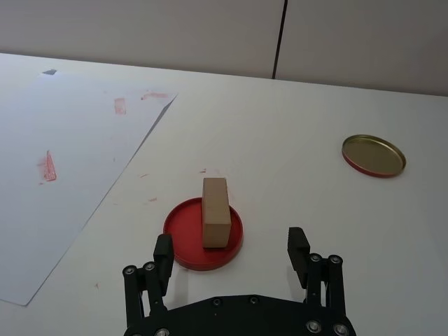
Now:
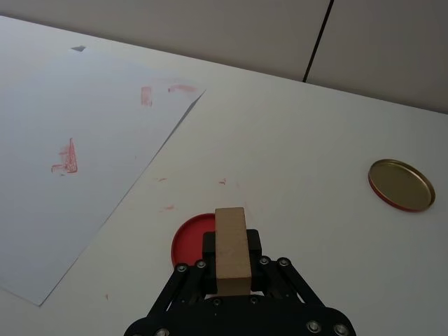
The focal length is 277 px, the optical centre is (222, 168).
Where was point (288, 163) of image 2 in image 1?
[264, 149]
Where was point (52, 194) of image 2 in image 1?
[32, 202]
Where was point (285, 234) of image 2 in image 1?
[269, 211]
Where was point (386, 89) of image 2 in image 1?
[348, 76]
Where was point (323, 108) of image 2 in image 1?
[292, 99]
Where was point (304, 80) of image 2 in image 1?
[273, 77]
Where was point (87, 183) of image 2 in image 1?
[67, 188]
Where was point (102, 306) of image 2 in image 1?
[91, 299]
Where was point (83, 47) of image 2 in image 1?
[54, 71]
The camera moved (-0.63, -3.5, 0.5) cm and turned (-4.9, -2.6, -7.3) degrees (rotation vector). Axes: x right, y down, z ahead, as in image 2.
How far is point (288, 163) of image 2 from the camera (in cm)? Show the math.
Match in image 1: (264, 149)
Lens distortion: small
Without the rotation = (264, 149) rotated by (4.9, 2.6, 7.3) degrees = (281, 131)
Parallax in y = 131 - 163 = -32 px
Pixels from centre = 131 - 168 = -37 px
Depth = (focal length × move down - pixels from centre × move ahead) / parallax = (277 × (-3.5) - (-37) × 0.5) / (-32) = (-969.5 - (-18.5)) / (-32) = -951 / (-32) = 29.7 cm
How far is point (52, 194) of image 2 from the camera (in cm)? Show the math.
Match in image 1: (32, 202)
Lens distortion: small
Without the rotation = (32, 202) rotated by (4.9, 2.6, 7.3) degrees = (49, 155)
Parallax in y = 155 - 194 = -39 px
Pixels from centre = 155 - 168 = -13 px
Depth = (focal length × move down - pixels from centre × move ahead) / parallax = (277 × (-3.5) - (-13) × 0.5) / (-39) = (-969.5 - (-6.5)) / (-39) = -963 / (-39) = 24.7 cm
